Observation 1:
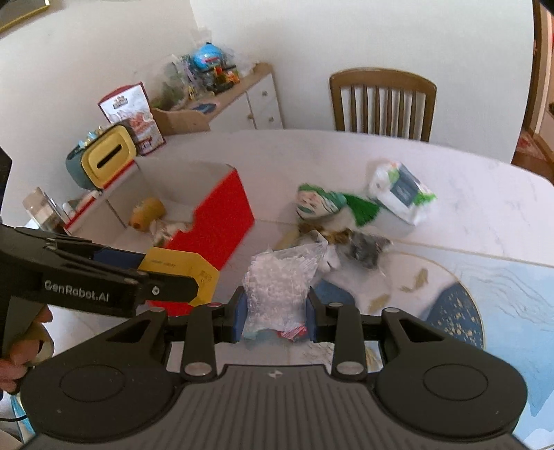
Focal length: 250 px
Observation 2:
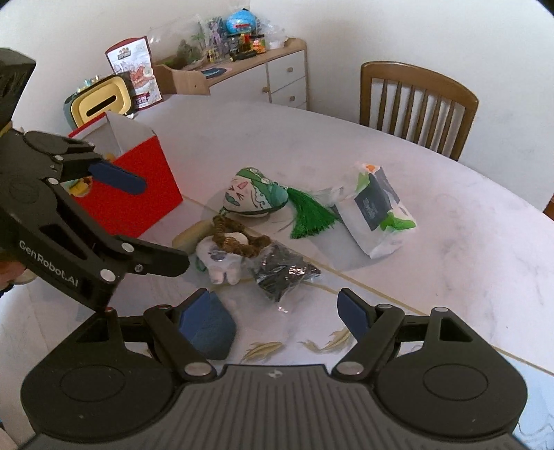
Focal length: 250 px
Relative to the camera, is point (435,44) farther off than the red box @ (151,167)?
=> Yes
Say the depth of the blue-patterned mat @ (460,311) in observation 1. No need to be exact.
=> 25 centimeters
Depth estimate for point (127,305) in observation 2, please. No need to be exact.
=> 24 centimeters
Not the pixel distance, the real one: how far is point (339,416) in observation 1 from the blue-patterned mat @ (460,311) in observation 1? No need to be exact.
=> 30 centimeters
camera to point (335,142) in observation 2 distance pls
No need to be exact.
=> 40 centimeters
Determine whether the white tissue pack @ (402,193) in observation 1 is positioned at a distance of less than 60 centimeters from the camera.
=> Yes
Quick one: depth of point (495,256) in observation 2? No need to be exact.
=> 24 centimeters
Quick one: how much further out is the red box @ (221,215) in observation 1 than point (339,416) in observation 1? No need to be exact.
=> 30 centimeters
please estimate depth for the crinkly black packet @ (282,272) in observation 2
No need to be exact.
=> 22 centimeters
